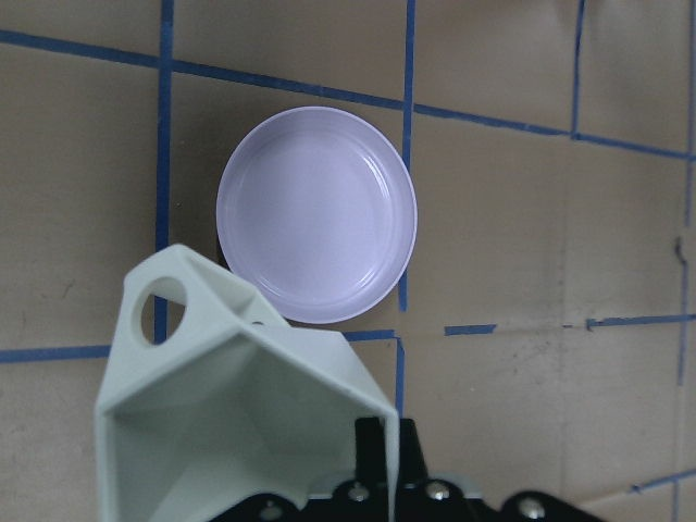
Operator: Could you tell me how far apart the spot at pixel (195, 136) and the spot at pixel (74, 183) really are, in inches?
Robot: 4.1 inches
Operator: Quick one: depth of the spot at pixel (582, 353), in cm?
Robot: 61.5 centimetres
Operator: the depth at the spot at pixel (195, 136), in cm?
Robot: 43.8 centimetres
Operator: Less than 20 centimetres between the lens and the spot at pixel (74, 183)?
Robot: No
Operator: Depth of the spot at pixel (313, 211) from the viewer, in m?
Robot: 0.477 metres
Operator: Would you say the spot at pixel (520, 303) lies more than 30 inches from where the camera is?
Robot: No
